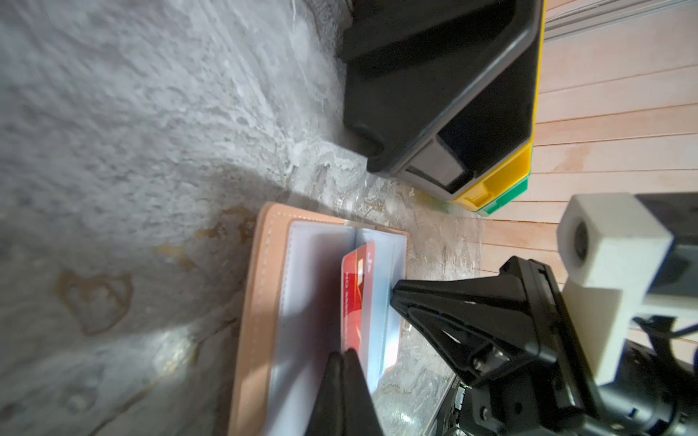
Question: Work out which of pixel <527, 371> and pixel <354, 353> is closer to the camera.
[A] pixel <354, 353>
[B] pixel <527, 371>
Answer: A

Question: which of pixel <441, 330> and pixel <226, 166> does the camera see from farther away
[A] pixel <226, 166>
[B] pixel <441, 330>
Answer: B

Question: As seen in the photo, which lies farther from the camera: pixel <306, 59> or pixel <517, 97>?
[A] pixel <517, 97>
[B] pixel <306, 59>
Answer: A

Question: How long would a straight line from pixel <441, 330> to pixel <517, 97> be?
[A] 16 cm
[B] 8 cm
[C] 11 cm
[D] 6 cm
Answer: A

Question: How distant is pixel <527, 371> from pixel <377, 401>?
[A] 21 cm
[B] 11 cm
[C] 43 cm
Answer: B

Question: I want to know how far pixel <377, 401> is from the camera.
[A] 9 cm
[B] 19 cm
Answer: B

